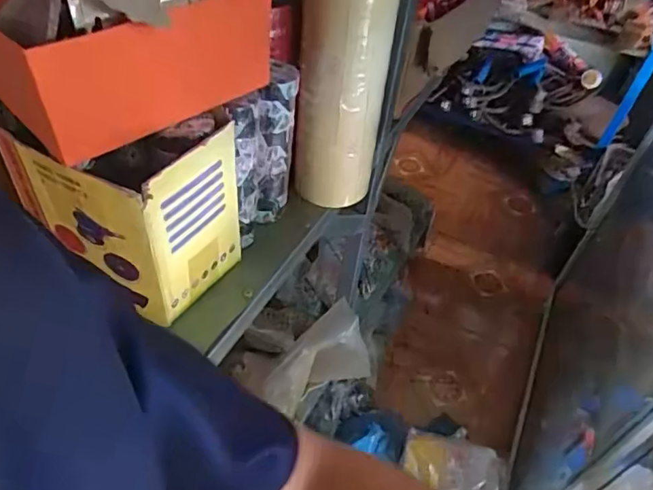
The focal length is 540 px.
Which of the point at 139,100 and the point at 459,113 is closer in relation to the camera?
the point at 139,100

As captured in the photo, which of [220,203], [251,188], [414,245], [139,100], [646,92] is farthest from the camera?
[646,92]

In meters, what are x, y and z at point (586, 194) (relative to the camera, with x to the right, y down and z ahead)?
(0.807, -0.154, 1.745)

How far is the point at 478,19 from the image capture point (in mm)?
778

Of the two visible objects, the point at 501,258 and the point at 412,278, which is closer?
the point at 412,278

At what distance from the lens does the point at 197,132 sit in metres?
0.470

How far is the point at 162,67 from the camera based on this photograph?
42.3 centimetres

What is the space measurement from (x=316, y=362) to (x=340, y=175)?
436 mm

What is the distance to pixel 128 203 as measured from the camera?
42.1 centimetres

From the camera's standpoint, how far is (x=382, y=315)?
144.9cm

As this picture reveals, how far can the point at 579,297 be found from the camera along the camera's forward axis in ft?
5.760

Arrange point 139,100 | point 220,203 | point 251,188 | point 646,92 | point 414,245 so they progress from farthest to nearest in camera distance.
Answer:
point 646,92 > point 414,245 > point 251,188 > point 220,203 > point 139,100

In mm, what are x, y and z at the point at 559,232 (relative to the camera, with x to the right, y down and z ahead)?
(776, -39, 1862)

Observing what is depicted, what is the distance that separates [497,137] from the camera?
6.356 ft

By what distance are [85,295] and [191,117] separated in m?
0.278

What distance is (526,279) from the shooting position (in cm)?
193.3

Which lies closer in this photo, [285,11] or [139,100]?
[139,100]

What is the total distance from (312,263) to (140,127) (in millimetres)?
743

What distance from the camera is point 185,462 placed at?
27.6cm

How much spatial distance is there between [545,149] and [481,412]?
0.979 m

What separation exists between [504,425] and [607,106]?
4.119 ft

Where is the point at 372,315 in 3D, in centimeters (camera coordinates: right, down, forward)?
(11.8, 18.2, 140.4)

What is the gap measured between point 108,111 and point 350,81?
24.2 centimetres
